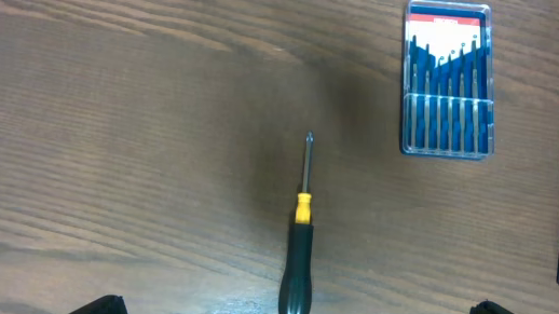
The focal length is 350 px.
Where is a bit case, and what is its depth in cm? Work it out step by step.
Position in the image: (447, 87)
Edges: (403, 78), (492, 81)
Span in pixels = sqrt((492 - 403)**2 + (81 - 78)**2) = 89 px
Actual span ~ 7.5 cm
Depth = focal length * actual span / span in pixels = 350 * 7.5 / 89 = 29.5 cm
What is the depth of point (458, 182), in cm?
28.1
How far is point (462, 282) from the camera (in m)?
0.269
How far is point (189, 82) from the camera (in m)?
0.291
